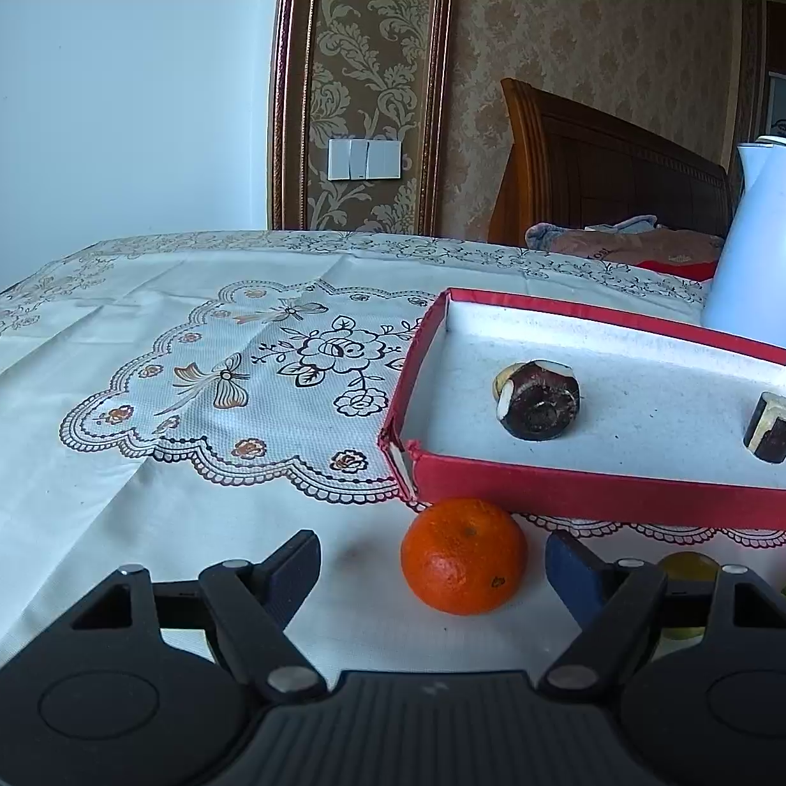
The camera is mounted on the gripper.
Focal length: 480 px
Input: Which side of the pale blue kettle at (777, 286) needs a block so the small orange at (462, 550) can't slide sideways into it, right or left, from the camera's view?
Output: left
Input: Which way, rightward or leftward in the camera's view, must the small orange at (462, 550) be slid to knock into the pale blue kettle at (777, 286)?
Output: rightward
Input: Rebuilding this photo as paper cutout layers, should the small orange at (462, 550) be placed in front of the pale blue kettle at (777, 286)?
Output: yes
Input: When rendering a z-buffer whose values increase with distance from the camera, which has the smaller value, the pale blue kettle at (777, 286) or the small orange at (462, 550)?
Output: the small orange
